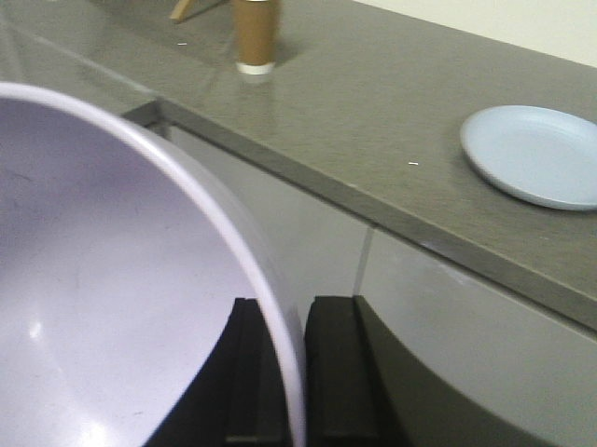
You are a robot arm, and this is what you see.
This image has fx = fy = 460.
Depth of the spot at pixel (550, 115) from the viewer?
Approximately 732 millimeters.
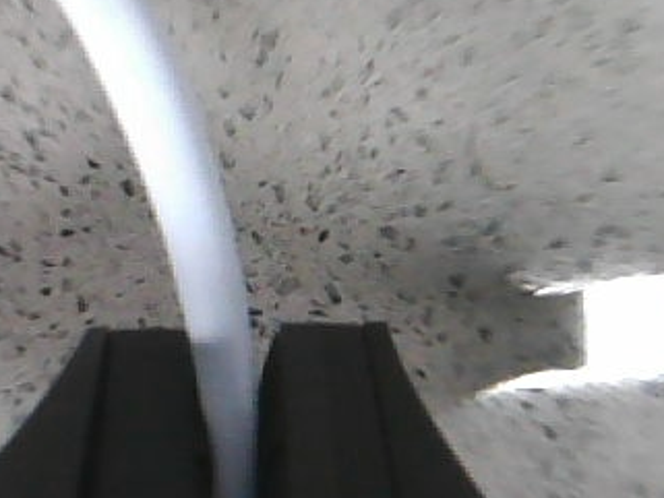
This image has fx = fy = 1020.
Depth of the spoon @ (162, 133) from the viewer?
Approximately 97 millimeters.
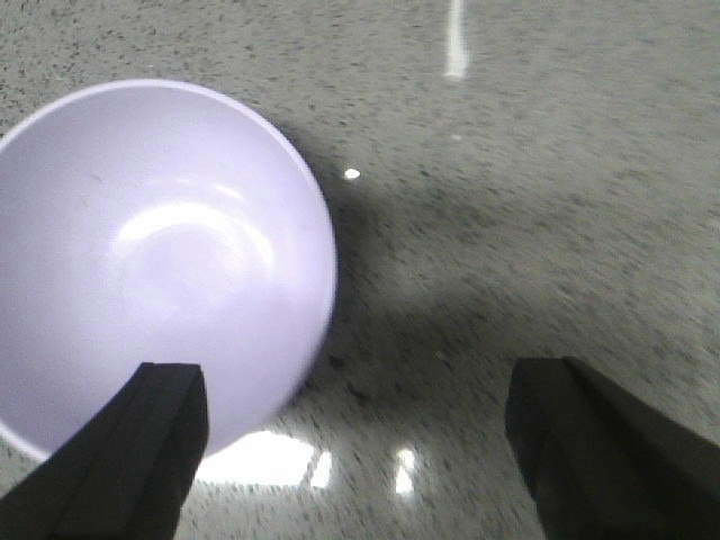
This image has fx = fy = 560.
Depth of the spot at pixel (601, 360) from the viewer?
Approximately 239 millimeters.
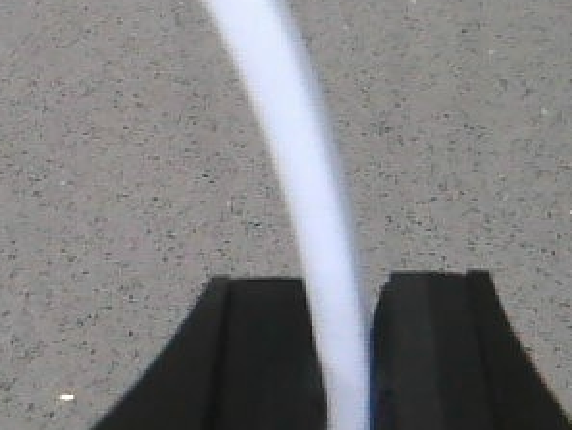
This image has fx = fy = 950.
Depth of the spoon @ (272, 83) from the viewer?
Approximately 91 millimeters.
